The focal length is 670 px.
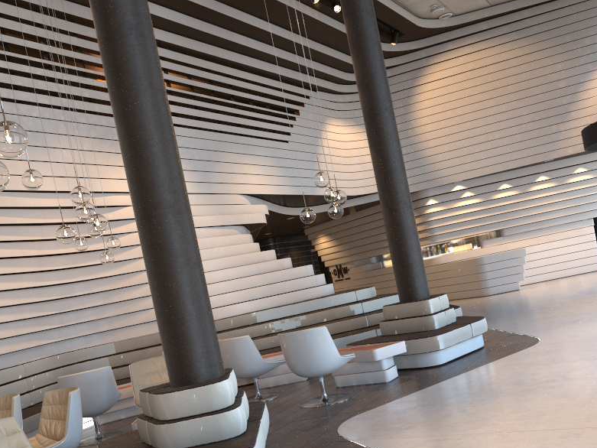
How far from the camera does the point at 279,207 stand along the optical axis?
47.6 feet

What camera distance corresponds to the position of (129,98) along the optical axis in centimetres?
440

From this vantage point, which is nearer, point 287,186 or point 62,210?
point 62,210

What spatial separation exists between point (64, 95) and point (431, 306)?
209 inches

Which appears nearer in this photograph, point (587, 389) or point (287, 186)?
point (587, 389)

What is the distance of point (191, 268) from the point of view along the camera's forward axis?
4.36 metres

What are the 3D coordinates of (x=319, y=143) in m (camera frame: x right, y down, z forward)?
(0.43, -1.70, 14.83)

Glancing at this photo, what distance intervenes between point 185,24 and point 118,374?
5434 mm

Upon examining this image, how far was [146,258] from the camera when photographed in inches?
173

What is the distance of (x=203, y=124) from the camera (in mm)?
11204

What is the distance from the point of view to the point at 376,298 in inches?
396

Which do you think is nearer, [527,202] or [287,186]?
[287,186]

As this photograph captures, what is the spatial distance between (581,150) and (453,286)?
4.04 m

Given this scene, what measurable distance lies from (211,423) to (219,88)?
8.74m

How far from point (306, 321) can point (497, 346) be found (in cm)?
279

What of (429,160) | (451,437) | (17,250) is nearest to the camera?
(451,437)

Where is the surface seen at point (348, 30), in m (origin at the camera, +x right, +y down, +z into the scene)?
(0.59, -2.30, 8.50)

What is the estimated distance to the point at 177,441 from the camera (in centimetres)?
399

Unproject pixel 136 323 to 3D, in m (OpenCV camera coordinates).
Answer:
(-2.26, 1.37, 9.24)

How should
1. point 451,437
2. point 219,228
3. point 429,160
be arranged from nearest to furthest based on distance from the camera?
point 451,437 → point 219,228 → point 429,160

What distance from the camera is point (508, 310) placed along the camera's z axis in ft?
37.9

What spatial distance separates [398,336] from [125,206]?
13.6 ft

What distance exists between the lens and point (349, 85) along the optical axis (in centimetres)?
1612
